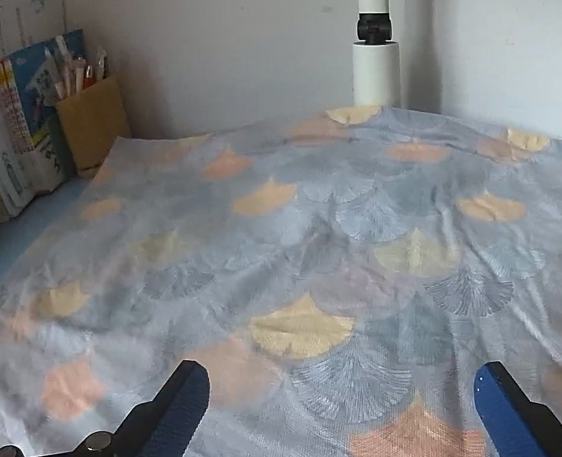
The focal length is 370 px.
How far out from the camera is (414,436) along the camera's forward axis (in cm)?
13.0

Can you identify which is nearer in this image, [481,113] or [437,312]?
[437,312]

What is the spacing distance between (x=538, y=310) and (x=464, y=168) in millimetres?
164

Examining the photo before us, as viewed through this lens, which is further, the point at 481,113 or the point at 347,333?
the point at 481,113

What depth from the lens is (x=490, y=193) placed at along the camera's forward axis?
0.28 m

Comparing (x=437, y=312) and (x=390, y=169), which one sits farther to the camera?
(x=390, y=169)

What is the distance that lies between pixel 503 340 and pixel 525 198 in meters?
0.16

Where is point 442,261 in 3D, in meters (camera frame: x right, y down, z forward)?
(0.102, 0.020, 0.217)

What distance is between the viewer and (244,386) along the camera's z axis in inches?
6.60

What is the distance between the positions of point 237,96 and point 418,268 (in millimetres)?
348

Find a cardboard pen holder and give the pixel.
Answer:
[92, 127]

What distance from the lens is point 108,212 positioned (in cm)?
35.7

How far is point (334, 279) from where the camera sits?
0.720ft

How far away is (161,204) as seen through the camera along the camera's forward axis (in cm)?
34.5

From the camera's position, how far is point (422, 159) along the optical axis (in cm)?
30.0

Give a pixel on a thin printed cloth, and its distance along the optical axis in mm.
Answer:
(342, 254), 238 mm

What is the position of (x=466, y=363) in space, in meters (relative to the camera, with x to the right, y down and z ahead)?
(0.089, 0.065, 0.154)

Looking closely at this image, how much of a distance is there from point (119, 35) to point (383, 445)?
568mm

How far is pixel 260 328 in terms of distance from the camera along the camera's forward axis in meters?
0.20
